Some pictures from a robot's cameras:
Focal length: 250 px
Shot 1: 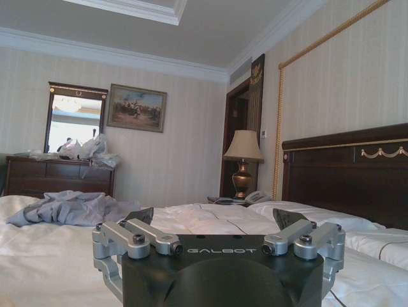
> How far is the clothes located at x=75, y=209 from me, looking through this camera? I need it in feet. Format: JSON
{"estimate_ft": 3.6}
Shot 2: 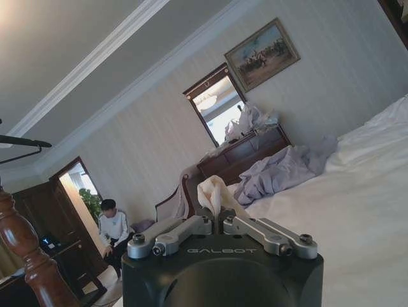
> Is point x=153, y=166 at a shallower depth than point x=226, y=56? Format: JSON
{"estimate": false}
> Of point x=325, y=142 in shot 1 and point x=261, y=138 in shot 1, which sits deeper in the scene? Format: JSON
{"estimate": "point x=261, y=138 in shot 1"}
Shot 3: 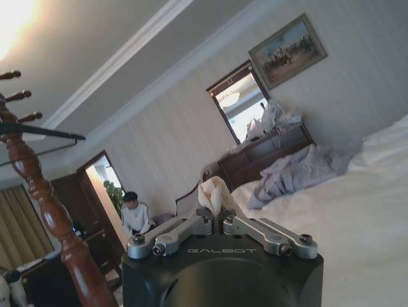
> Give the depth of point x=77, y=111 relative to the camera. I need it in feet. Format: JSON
{"estimate_ft": 12.0}
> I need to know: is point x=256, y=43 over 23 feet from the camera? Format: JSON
{"estimate": false}
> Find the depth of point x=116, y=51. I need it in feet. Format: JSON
{"estimate_ft": 9.9}
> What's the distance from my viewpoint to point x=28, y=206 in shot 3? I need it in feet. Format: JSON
{"estimate_ft": 15.1}
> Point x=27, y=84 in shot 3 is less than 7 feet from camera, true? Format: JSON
{"estimate": false}
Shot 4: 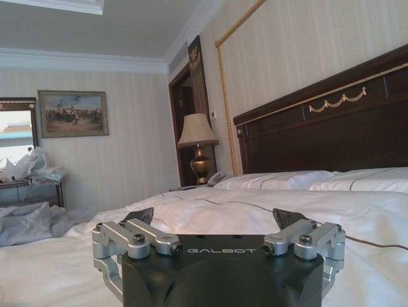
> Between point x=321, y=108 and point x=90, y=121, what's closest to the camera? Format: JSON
{"estimate": "point x=321, y=108"}
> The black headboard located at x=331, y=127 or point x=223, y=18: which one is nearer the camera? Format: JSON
{"estimate": "black headboard located at x=331, y=127"}
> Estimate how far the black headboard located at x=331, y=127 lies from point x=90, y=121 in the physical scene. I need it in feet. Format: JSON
{"estimate_ft": 9.8}
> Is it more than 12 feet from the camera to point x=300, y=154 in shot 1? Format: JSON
{"estimate": false}
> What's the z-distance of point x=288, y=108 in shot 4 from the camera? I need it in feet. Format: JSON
{"estimate_ft": 5.5}
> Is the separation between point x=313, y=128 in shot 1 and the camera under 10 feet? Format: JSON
{"estimate": true}
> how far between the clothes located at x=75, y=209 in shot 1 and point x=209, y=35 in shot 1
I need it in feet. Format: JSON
{"estimate_ft": 8.7}
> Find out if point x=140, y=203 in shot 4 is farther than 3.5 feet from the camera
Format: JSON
{"estimate": true}
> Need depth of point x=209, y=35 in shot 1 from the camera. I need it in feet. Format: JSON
{"estimate_ft": 10.0}
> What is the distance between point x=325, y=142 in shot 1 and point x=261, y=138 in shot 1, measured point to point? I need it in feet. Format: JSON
{"estimate_ft": 3.5}
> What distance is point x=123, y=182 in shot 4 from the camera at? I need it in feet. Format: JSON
{"estimate_ft": 11.4}
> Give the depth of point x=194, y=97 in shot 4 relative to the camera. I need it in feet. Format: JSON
{"estimate_ft": 10.1}
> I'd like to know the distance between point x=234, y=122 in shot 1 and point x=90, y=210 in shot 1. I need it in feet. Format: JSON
{"estimate_ft": 10.0}
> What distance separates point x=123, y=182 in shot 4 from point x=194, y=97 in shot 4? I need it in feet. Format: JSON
{"estimate_ft": 5.0}
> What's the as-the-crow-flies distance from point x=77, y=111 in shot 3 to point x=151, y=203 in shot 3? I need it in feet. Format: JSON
{"estimate_ft": 6.3}
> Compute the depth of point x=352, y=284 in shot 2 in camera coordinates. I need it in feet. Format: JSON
{"estimate_ft": 1.1}
